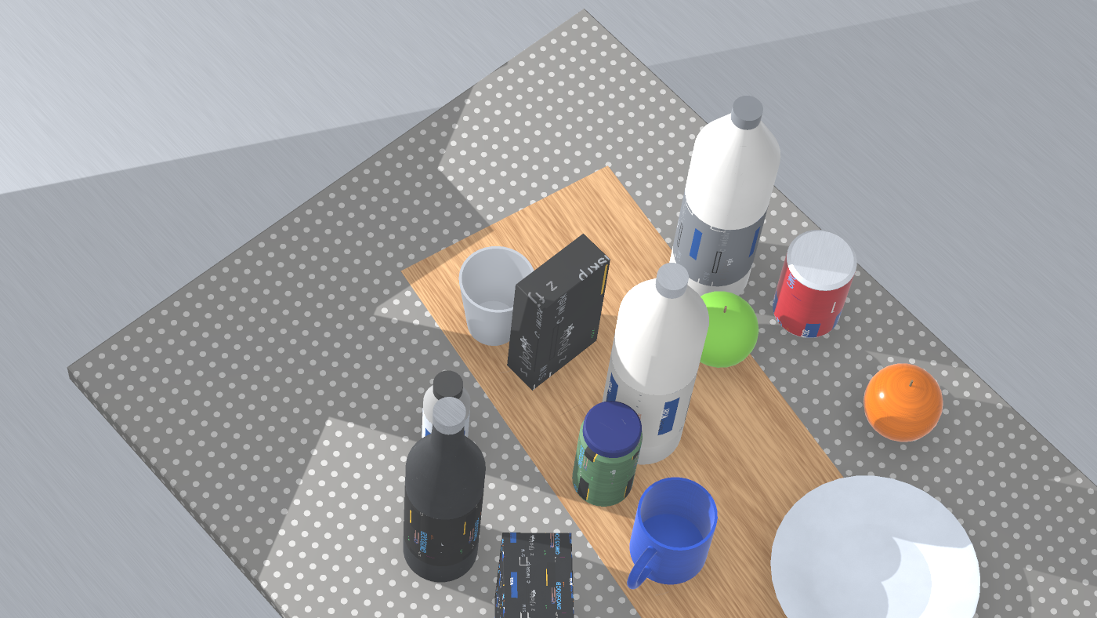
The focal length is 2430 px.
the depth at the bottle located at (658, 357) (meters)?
2.33 meters, roughly.
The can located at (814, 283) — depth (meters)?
Estimated at 2.52 meters.
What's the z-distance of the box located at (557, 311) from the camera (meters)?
About 2.45 meters from the camera.
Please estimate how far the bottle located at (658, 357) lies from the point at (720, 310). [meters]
I'd say 0.23 meters.
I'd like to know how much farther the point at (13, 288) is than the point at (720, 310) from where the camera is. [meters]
Estimated 1.00 meters.
